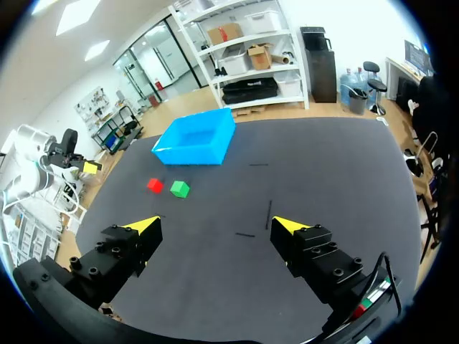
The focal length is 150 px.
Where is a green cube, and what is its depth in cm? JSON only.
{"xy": [179, 189], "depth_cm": 35.0}
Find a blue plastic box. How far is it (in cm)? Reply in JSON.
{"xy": [196, 139], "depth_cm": 51.2}
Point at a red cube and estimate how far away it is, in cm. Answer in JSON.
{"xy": [155, 185], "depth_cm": 40.1}
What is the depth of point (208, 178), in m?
0.38
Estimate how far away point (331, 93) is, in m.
1.34
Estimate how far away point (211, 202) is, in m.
0.33
